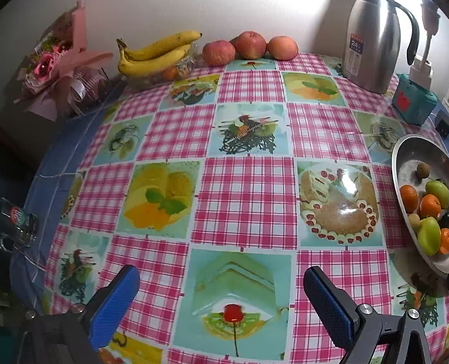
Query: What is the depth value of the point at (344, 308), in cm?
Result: 5.9 cm.
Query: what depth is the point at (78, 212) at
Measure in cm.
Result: 28.0 cm.
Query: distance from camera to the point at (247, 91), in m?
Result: 0.345 m.
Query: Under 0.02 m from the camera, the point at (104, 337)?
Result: No.
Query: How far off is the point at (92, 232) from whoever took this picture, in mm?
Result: 253 mm.
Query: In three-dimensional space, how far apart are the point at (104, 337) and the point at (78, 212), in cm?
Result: 31.1 cm.
